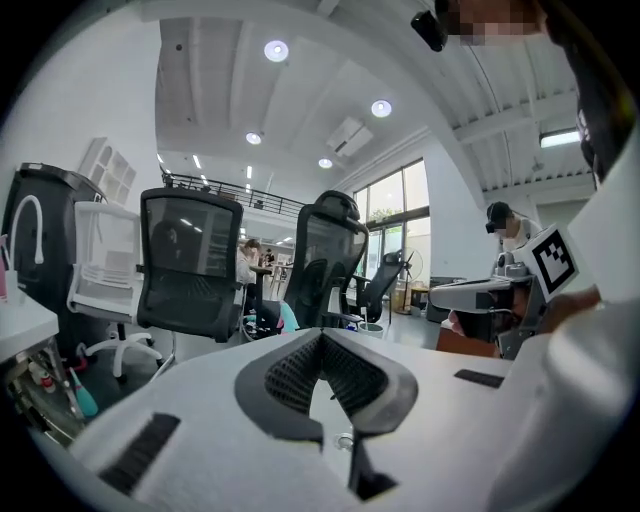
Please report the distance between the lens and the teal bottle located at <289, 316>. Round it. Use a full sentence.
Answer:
The teal bottle located at <289, 316> is at a depth of 0.3m.
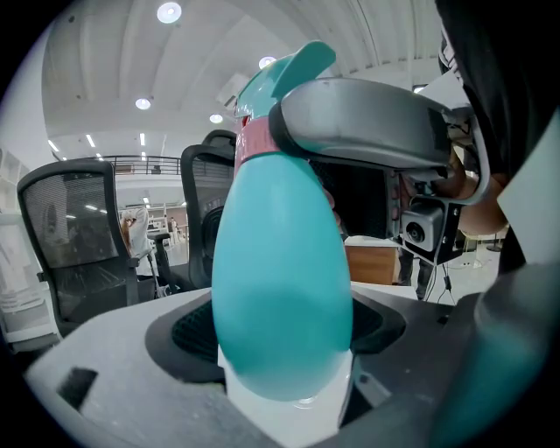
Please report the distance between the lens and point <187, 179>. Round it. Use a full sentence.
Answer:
Point <187, 179> is at a depth of 0.4m.
